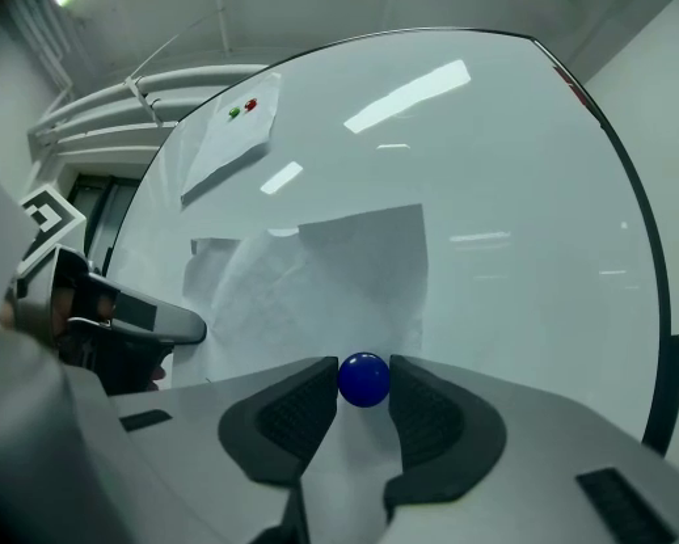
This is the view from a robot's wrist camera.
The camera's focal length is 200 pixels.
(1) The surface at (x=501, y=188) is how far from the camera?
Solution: ~11.8 centimetres.
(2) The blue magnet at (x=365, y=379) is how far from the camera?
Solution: ~10.0 centimetres.
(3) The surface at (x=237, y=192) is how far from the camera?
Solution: ~23.3 centimetres.
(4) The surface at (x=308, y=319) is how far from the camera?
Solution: ~14.4 centimetres.
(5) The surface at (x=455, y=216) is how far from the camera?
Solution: ~12.8 centimetres.
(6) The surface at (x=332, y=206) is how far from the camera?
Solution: ~17.1 centimetres.
